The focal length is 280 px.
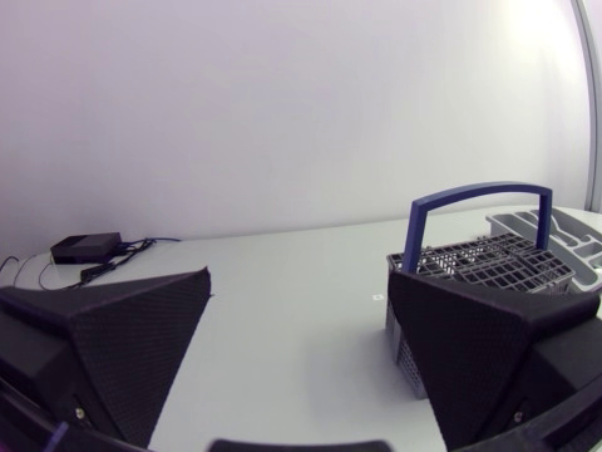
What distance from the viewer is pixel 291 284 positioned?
21.17 inches

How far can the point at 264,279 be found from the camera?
563mm

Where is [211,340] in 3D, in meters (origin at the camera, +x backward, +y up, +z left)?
(-0.390, -0.175, 0.134)

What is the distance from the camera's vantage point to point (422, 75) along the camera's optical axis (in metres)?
0.694

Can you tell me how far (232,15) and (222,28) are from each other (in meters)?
0.046

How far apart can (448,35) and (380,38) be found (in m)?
0.243

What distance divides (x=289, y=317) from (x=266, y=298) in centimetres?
7.4

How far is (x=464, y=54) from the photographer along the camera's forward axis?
67.1 cm

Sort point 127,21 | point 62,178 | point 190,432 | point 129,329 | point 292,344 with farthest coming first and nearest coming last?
point 62,178, point 127,21, point 292,344, point 190,432, point 129,329

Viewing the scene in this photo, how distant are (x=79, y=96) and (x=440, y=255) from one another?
1.031 meters

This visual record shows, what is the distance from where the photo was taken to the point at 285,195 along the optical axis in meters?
0.789

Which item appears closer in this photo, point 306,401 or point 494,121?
point 306,401

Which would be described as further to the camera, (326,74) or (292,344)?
(326,74)

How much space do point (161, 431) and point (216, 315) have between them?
23.8cm

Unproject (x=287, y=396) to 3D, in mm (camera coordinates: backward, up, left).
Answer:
(-289, -199, 15)

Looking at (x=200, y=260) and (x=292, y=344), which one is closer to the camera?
(x=292, y=344)

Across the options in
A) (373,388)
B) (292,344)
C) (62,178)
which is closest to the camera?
(373,388)

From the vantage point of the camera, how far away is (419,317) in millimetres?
82

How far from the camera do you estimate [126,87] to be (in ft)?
2.114

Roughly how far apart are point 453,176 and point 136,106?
99.2 cm

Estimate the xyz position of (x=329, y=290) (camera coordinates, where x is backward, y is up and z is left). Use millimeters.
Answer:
(-504, -117, -51)

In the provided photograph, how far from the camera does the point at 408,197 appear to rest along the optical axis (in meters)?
0.818

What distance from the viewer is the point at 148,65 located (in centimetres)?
63.2
